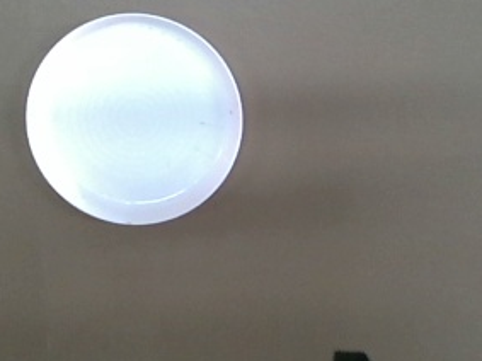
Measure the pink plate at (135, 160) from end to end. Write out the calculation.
Physical size ~ 18.7 cm
Opposite edges: (26, 120), (244, 120)
Size in the image = 244 - 26 = 218 px
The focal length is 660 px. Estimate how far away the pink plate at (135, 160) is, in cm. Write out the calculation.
Depth = focal length * physical size / size in the image = 660 * 18.7 / 218 = 56.6 cm
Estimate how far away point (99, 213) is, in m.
0.586
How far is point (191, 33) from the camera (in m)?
0.550
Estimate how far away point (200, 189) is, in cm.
58.1
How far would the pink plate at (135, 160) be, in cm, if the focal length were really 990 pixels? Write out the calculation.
Depth = focal length * physical size / size in the image = 990 * 18.7 / 218 = 84.9 cm
